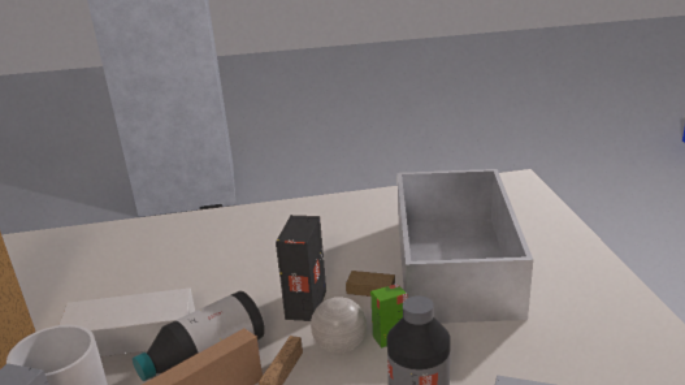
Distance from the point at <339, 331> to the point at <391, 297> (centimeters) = 7.3
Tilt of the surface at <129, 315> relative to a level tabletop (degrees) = 0
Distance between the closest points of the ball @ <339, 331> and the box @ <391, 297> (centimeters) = 1.0
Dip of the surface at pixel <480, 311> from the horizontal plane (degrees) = 90
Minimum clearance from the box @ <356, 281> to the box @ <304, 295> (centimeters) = 2.8
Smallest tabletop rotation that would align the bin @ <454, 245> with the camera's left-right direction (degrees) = 88
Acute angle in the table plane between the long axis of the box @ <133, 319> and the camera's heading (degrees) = 85
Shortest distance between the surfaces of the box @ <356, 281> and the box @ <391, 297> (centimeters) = 6.7
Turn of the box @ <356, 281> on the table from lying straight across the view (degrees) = 16
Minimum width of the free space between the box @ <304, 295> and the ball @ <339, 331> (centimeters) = 3.0
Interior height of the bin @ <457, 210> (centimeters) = 8.3
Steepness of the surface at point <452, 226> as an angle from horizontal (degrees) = 1
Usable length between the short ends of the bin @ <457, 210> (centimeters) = 25.1
